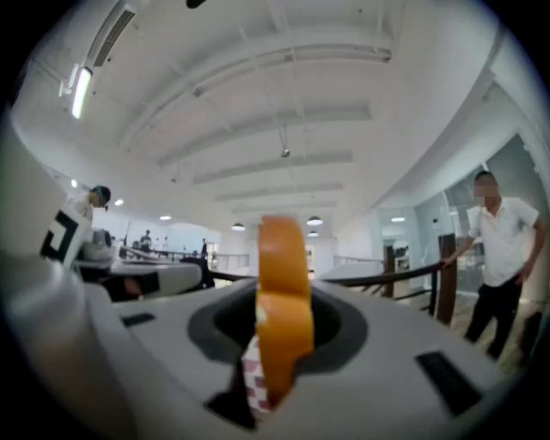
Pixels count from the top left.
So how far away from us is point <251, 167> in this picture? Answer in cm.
Approximately 372.2 centimeters.
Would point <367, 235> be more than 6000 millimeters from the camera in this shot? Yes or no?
no
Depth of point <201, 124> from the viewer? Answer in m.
It's about 2.131 meters away.
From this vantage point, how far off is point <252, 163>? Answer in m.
Depth: 3.602 meters.
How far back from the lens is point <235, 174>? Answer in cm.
Point <235, 174> sits about 383.5 centimeters away.
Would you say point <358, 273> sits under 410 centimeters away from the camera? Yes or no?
yes
